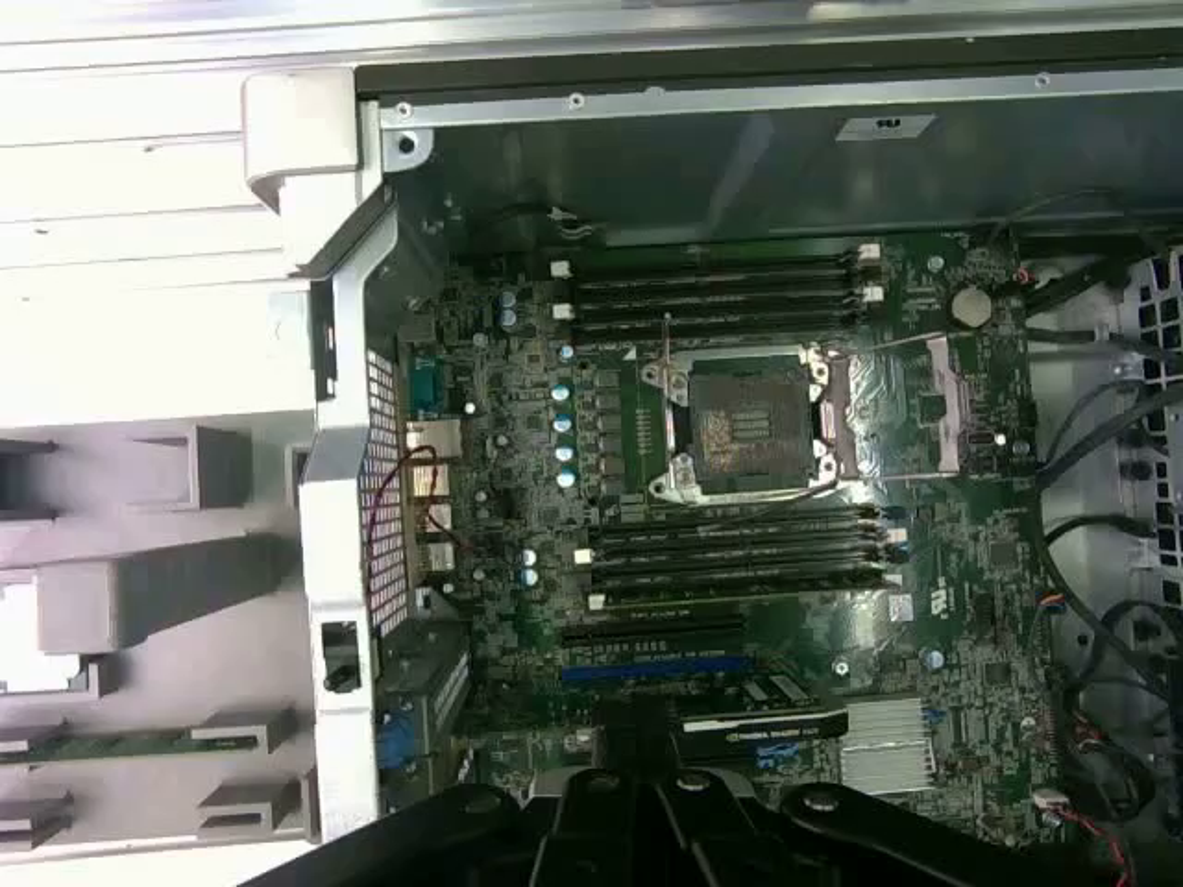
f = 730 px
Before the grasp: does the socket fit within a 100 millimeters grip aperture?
yes

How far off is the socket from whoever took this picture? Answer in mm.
approx. 357 millimeters

